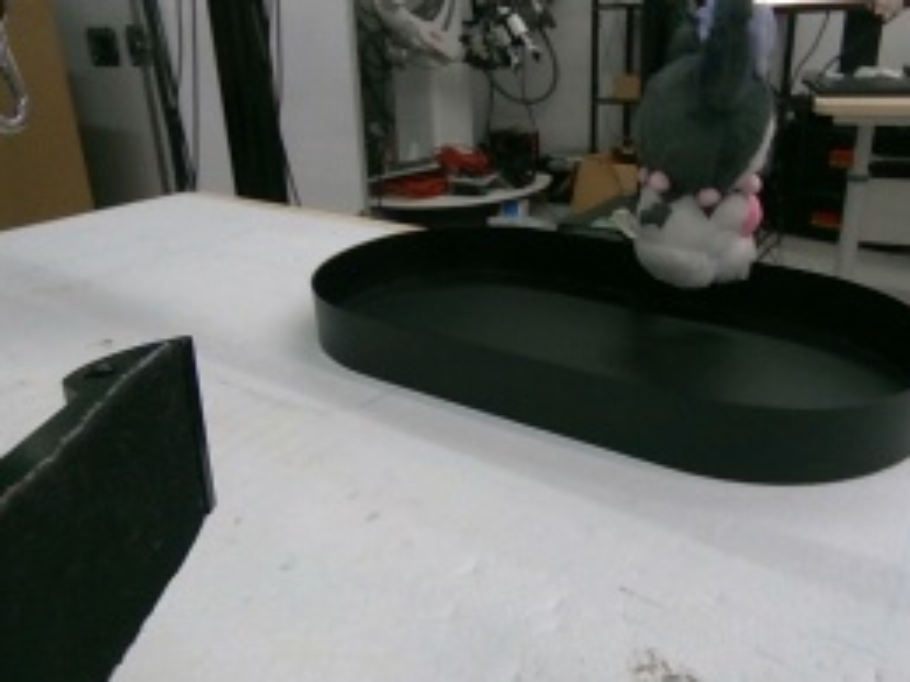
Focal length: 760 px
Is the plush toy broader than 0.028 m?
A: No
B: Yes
B: Yes
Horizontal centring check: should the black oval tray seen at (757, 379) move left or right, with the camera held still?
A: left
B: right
A: left
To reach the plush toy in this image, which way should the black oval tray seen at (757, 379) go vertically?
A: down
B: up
B: up
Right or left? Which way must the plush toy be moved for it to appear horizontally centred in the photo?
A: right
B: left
B: left
